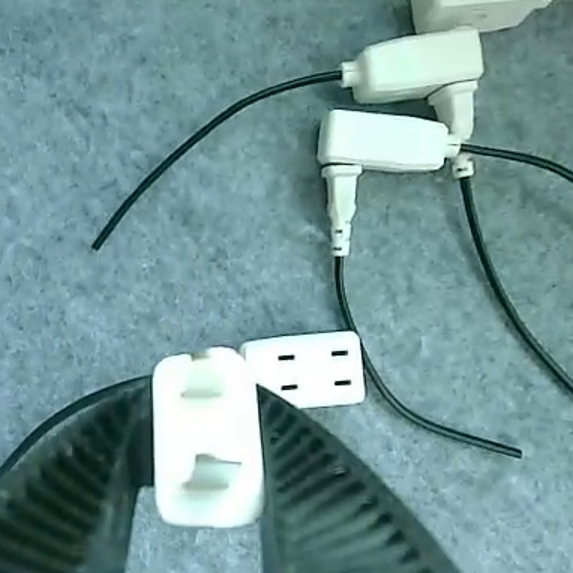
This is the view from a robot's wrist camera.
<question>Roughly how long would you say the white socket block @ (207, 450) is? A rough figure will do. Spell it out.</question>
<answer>Three centimetres.</answer>
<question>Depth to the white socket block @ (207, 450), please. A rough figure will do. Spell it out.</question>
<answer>Eleven centimetres.</answer>
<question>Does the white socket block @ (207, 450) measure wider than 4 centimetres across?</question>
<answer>Nope.</answer>
